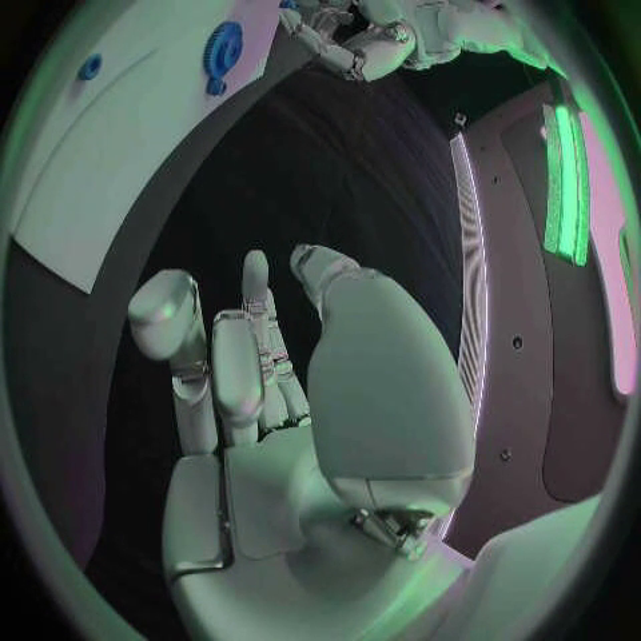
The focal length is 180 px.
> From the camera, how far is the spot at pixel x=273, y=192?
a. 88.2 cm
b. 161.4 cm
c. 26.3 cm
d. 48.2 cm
c.
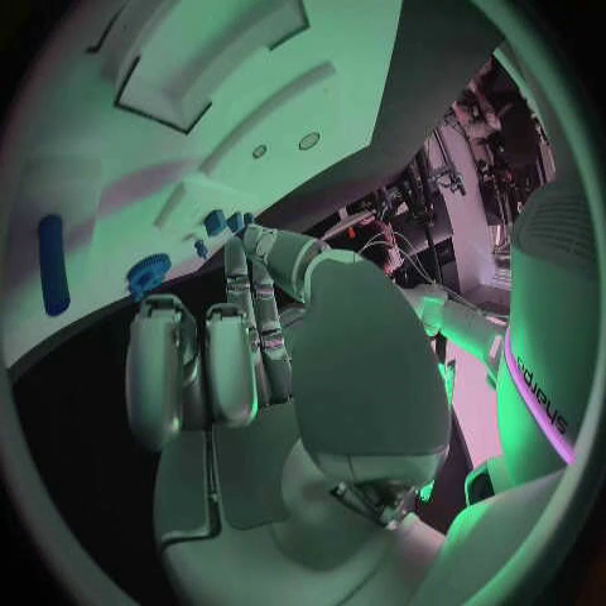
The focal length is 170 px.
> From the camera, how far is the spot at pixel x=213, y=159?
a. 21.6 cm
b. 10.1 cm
b.
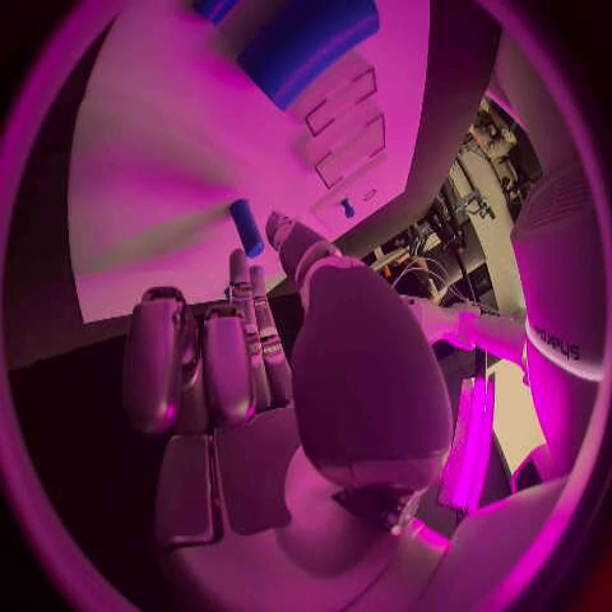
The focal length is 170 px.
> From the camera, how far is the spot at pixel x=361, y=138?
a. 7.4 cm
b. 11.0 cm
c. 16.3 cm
b.
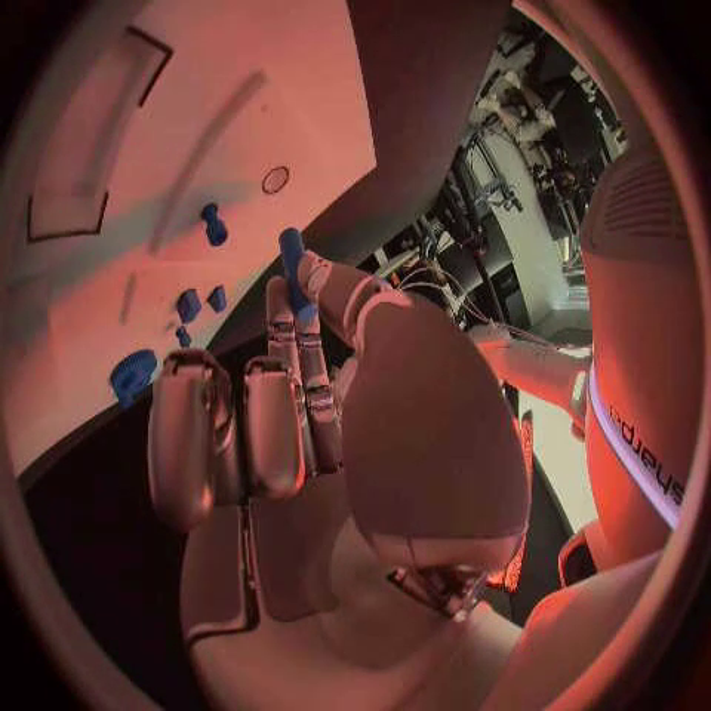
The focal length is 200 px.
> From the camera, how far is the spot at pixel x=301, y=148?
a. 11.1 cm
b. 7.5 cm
a.
